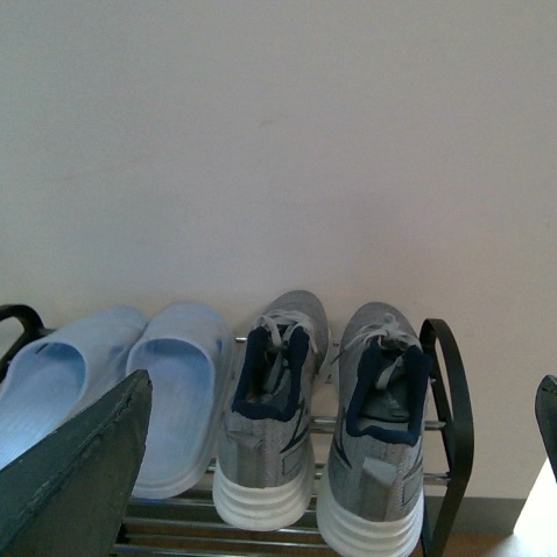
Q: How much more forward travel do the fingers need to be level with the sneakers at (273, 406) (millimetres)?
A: Still 176 millimetres.
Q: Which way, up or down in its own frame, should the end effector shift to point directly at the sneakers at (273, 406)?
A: In the gripper frame, pointing straight at the sneakers at (273, 406) requires the gripper to move down.
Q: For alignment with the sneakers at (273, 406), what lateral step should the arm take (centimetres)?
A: 3.3 centimetres to the left to line up with the sneakers at (273, 406).
